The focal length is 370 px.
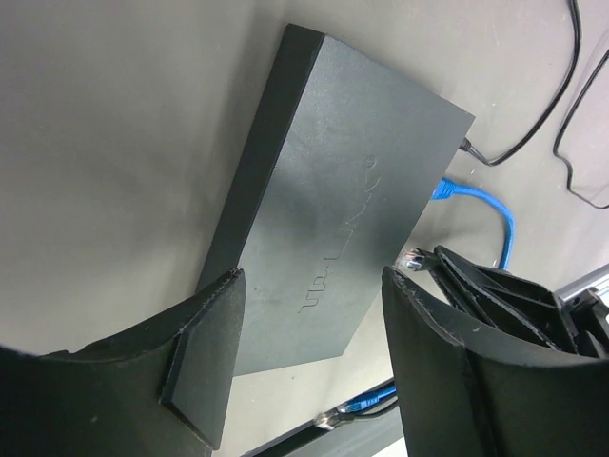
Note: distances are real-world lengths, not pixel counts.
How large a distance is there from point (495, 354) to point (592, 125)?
337 mm

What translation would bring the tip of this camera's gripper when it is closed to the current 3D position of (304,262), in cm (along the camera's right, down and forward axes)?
(-0.3, -0.4, 2.2)

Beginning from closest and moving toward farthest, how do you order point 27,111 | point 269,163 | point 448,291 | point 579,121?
1. point 27,111
2. point 269,163
3. point 448,291
4. point 579,121

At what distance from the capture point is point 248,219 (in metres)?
0.15

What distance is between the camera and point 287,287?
17.4 centimetres

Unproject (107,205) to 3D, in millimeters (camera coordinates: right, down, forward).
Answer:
(-73, -9, 134)

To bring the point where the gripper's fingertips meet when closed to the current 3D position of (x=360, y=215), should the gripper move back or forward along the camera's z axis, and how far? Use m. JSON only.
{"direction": "forward", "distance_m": 0.026}

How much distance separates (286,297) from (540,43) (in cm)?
20.8

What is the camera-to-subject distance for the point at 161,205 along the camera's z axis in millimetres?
145

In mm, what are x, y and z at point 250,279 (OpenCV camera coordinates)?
(-25, 21, 159)

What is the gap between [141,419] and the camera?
63 millimetres

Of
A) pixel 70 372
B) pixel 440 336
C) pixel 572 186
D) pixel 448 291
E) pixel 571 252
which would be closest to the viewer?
pixel 70 372

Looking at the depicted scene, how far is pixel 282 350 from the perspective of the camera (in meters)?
0.20

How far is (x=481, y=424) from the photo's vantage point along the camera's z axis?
0.06m

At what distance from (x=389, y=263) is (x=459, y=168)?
8.2cm

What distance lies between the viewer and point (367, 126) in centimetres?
14.9

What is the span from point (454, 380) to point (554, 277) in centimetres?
51.5

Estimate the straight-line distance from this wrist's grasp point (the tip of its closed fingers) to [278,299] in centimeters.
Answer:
3.4

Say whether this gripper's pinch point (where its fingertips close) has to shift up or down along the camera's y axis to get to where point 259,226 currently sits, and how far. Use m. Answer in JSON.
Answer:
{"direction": "up", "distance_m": 0.020}

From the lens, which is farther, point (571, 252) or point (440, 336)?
point (571, 252)

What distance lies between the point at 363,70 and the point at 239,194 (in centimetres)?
6.7

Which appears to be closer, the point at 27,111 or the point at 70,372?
the point at 70,372

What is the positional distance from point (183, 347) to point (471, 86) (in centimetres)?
20.0

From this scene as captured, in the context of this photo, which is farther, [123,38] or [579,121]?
[579,121]

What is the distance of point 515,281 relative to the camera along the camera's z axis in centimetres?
25.8

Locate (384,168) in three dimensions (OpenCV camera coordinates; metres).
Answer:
(0.034, -0.027, 0.167)

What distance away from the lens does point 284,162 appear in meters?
0.14
